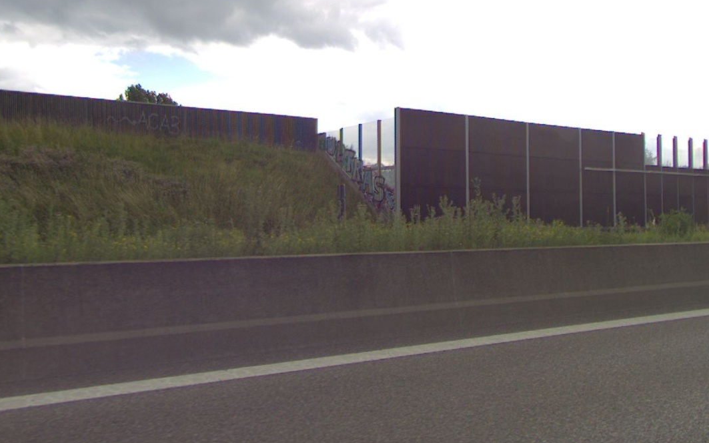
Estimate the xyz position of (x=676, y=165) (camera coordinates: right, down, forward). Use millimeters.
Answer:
(23332, -4045, 50537)

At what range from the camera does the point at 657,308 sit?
9.80m

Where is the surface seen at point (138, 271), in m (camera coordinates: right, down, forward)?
(-2.01, 0.45, 5.96)

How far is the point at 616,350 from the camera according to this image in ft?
23.0

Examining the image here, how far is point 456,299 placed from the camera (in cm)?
825

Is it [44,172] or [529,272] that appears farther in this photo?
[44,172]

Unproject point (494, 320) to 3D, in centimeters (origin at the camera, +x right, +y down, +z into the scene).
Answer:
(169, 116, 834)

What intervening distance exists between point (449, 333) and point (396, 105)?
28016 millimetres

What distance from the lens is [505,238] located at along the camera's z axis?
951 centimetres

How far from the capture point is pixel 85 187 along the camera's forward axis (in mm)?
29662

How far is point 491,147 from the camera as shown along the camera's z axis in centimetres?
3910

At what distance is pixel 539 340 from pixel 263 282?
3.03 m

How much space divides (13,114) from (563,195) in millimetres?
32942

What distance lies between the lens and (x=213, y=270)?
6.41 m

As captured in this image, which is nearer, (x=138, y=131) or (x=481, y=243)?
(x=481, y=243)

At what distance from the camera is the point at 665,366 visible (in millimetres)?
6428

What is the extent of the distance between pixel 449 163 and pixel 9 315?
1301 inches

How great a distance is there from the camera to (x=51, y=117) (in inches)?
1317

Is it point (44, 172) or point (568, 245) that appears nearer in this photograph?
point (568, 245)

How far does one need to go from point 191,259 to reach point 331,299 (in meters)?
1.66

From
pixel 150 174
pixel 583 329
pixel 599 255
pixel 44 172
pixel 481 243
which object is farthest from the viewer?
pixel 150 174

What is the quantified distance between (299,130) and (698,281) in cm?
3462

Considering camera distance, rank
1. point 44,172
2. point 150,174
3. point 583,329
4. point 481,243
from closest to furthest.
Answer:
1. point 583,329
2. point 481,243
3. point 44,172
4. point 150,174
